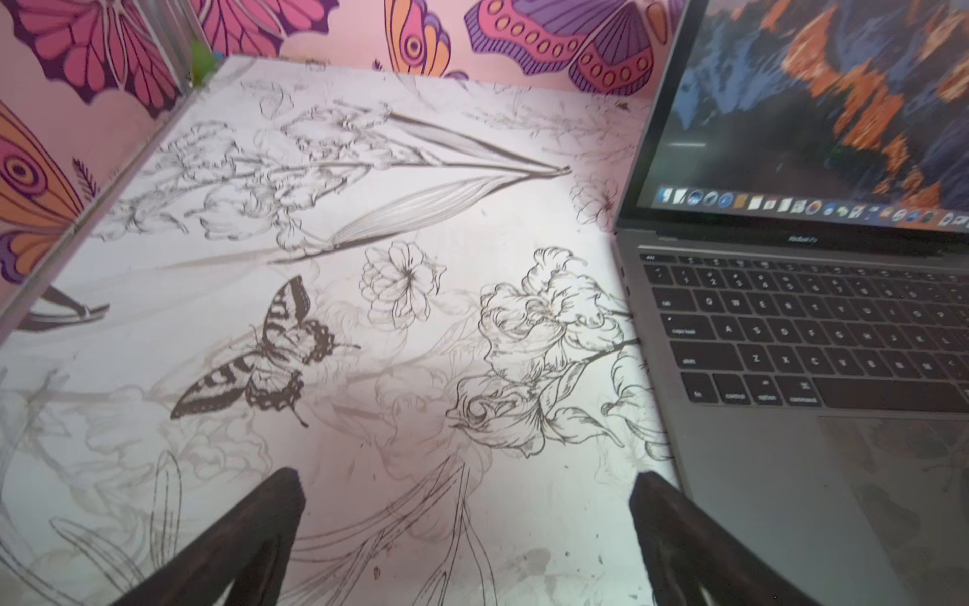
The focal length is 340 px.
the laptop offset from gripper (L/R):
244 millimetres right
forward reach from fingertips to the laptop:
188 millimetres
